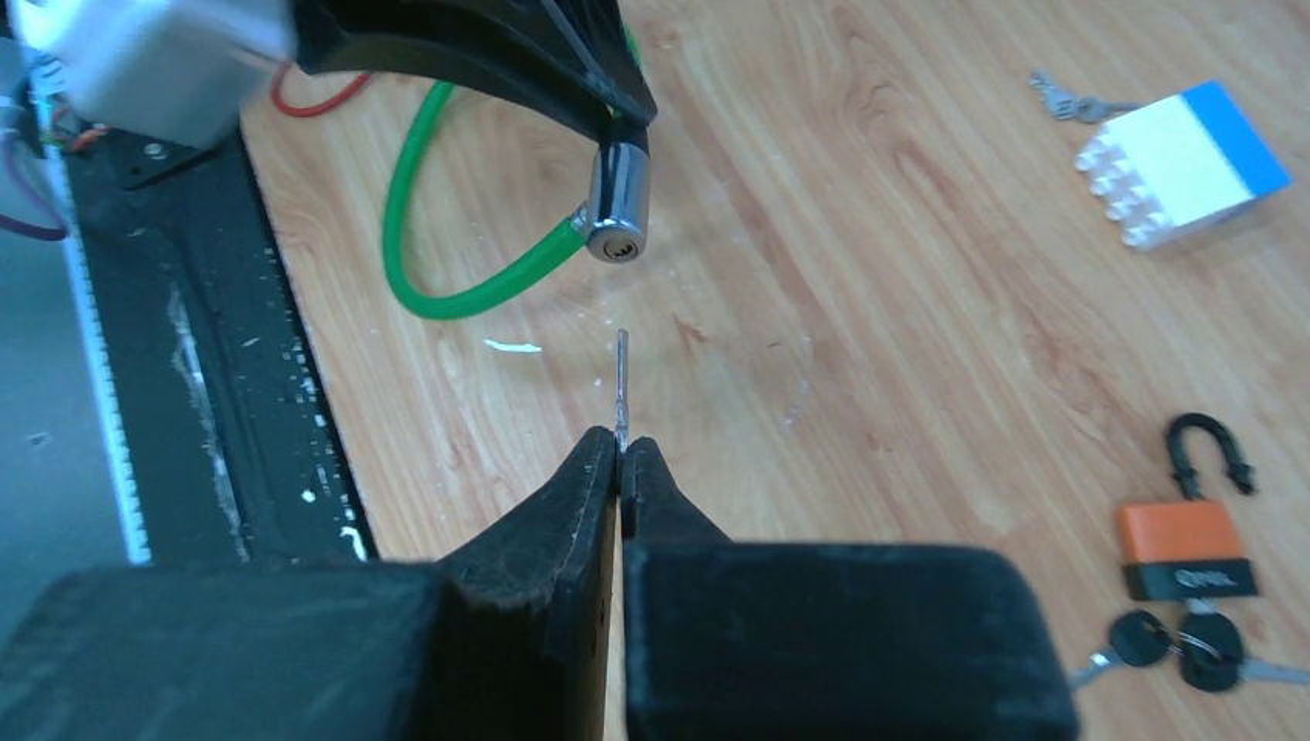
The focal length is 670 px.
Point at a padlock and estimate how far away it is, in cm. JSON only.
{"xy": [1185, 556], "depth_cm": 28.8}
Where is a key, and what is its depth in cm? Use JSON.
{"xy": [1139, 647], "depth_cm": 29.4}
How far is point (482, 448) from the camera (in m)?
0.364
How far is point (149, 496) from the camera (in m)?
0.379
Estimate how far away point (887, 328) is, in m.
0.352
